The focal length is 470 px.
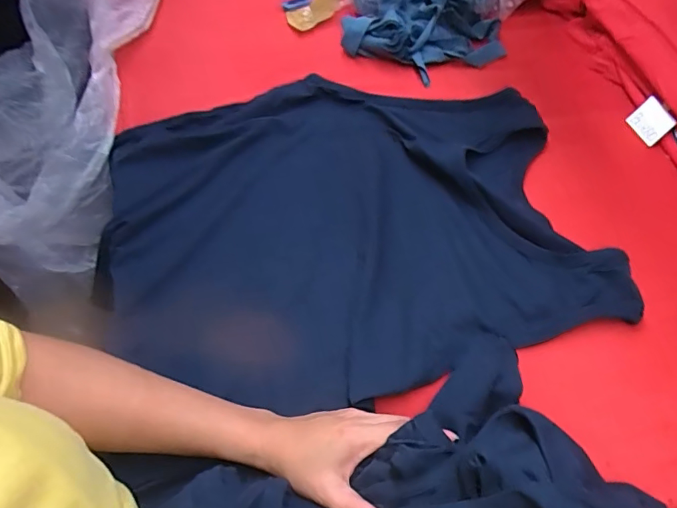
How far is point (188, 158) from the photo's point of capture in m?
0.59

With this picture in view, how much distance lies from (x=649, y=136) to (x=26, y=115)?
93.3 cm

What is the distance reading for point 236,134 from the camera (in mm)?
607

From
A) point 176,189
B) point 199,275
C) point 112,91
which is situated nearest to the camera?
point 199,275

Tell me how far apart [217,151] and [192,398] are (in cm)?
31.6

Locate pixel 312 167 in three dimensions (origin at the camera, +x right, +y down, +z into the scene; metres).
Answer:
(-0.029, -0.103, 0.584)

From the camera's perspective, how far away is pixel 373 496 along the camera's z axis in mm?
339

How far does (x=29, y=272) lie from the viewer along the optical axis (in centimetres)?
80.2

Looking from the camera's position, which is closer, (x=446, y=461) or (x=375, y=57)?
(x=446, y=461)

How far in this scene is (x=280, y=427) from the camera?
382 millimetres

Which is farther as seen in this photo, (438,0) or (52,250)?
(52,250)

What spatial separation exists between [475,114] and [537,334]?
1.025 ft

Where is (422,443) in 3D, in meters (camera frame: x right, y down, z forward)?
(0.063, 0.140, 0.333)

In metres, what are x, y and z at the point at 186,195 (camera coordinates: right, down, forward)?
(-0.174, -0.066, 0.573)

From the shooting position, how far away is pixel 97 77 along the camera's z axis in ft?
2.05

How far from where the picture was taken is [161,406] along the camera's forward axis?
0.38 metres

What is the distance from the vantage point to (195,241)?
0.55 metres

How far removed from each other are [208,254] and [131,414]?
208mm

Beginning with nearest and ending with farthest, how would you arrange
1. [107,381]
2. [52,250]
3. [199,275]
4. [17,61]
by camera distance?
[107,381], [199,275], [52,250], [17,61]

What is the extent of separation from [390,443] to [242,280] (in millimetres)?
253

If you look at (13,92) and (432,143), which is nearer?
(432,143)

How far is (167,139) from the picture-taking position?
62.1cm

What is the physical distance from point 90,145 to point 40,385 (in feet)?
1.17
